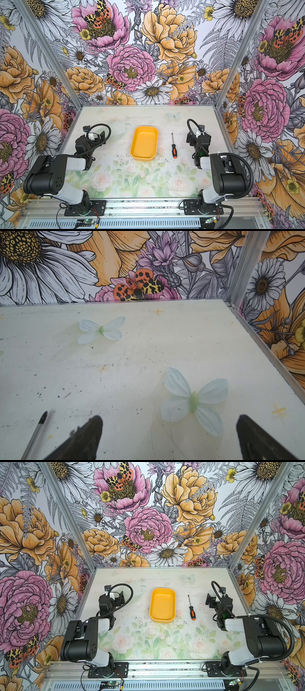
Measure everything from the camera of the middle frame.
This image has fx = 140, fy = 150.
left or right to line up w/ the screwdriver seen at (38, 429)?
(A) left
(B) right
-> A
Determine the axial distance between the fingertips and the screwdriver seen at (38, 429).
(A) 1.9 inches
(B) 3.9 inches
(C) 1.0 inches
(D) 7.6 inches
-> A
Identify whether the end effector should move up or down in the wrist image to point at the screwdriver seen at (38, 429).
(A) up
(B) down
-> B
